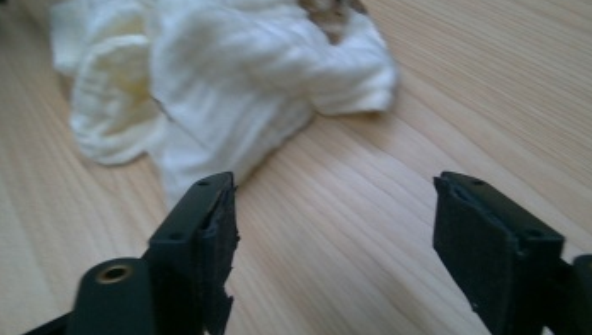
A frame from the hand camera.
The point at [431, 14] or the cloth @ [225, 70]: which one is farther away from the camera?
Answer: The point at [431, 14].
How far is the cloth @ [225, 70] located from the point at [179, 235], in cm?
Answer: 9.3 centimeters.
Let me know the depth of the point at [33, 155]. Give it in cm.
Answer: 17.9 centimeters.
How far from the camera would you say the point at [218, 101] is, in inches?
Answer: 5.9 inches.
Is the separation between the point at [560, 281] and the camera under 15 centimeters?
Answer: Yes.
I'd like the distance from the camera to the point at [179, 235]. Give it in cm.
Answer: 6.7 centimeters.
